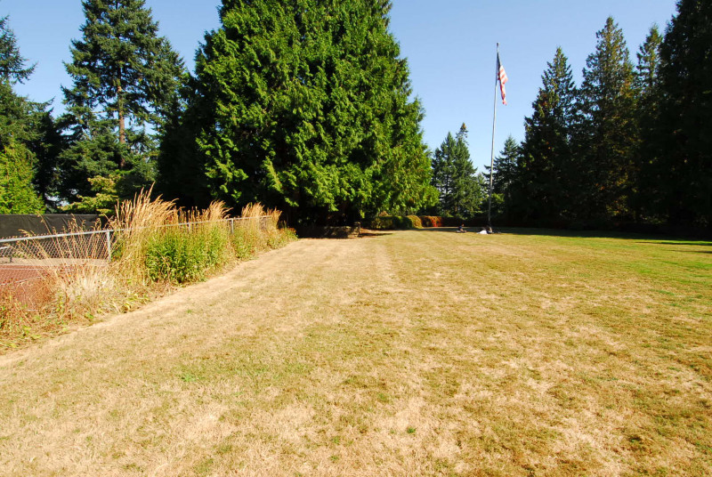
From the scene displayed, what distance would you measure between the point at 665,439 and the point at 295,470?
2588mm

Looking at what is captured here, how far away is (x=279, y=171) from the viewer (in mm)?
17188

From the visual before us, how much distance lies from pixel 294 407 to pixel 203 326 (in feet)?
8.81

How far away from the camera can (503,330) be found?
452 centimetres

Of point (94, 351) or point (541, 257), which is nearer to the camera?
point (94, 351)

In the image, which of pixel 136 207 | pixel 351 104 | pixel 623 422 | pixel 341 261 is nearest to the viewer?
pixel 623 422

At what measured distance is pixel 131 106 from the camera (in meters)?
33.6

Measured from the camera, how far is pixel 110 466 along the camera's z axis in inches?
86.2

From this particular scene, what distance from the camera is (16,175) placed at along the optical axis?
23.5m

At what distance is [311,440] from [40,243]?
5.50 metres

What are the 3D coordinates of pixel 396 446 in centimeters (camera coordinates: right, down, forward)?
(29, 147, 234)

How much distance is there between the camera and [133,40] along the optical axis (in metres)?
32.8

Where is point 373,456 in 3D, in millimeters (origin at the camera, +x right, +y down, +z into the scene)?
(118, 1480, 2238)

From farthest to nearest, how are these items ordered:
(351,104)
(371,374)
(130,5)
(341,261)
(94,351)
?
1. (130,5)
2. (351,104)
3. (341,261)
4. (94,351)
5. (371,374)

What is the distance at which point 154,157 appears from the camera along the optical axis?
3344 cm

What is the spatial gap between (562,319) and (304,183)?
565 inches

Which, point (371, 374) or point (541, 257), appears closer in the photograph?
point (371, 374)

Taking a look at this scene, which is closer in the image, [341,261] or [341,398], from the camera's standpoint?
[341,398]

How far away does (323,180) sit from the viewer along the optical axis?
55.8 ft

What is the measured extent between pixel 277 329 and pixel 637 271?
9.14 m

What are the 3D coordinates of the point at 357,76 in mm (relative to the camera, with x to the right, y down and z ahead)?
(77, -9264, 18953)

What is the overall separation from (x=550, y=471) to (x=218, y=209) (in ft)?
33.1

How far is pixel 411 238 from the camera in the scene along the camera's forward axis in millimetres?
20828
